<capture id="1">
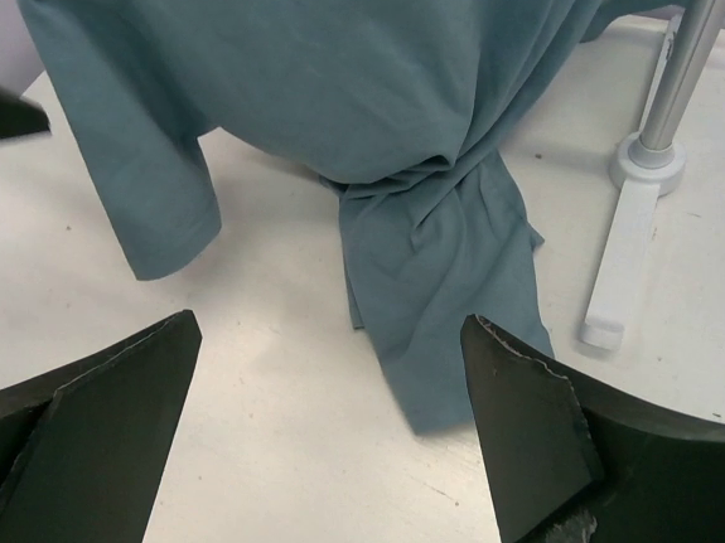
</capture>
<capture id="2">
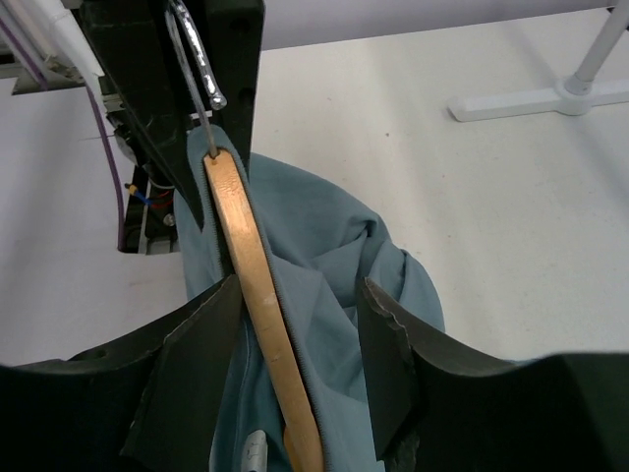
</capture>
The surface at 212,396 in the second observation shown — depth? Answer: 11.1 centimetres
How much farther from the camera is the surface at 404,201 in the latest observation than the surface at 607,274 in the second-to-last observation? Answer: 8.9 centimetres
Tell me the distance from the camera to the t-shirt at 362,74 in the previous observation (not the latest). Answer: 34.4 centimetres
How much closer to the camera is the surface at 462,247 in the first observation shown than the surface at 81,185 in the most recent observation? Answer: 12.2 centimetres
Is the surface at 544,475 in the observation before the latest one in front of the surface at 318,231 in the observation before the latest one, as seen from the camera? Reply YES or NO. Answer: YES
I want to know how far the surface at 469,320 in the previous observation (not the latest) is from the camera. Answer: 14.8 centimetres
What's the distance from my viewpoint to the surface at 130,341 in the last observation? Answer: 8.4 centimetres
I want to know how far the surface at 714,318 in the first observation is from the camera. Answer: 39.8 centimetres
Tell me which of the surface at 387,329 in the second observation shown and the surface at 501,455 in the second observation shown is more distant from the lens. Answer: the surface at 387,329 in the second observation shown
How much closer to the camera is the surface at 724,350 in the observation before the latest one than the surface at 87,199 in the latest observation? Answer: 15.2 centimetres
